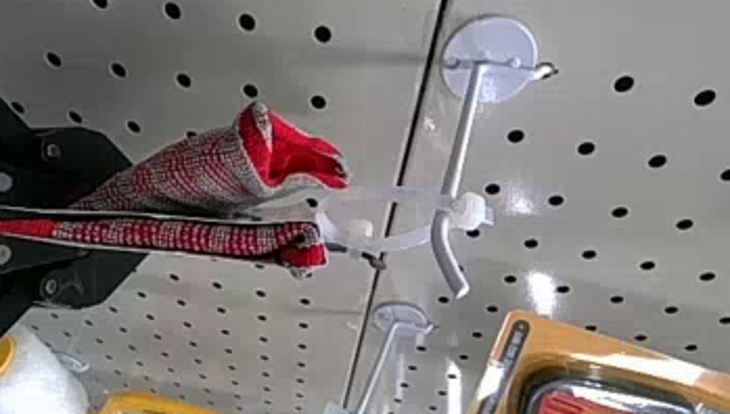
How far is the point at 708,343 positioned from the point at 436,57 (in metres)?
0.232

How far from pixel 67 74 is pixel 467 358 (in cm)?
27.9

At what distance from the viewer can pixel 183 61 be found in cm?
18.2

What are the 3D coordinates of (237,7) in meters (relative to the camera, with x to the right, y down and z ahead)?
(-0.047, -0.073, 0.165)

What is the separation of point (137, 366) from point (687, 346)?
41.2 centimetres

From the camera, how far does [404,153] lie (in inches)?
7.93

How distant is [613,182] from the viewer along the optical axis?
197 millimetres

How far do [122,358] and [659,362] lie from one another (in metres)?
0.391

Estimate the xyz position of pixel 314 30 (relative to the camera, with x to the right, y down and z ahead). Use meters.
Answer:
(-0.019, -0.065, 0.168)

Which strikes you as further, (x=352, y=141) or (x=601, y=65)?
(x=352, y=141)

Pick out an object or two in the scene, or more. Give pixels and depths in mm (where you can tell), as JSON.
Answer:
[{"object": "red gloves", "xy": [199, 239]}, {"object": "metal hook", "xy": [463, 147], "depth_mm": 131}]

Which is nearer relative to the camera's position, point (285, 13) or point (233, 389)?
point (285, 13)

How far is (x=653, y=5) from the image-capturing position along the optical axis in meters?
0.150

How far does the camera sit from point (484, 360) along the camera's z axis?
0.302 metres

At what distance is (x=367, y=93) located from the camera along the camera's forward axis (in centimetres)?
18.2

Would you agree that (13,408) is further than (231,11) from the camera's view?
Yes

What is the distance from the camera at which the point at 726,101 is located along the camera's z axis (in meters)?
0.168

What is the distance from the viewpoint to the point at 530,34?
0.160 m
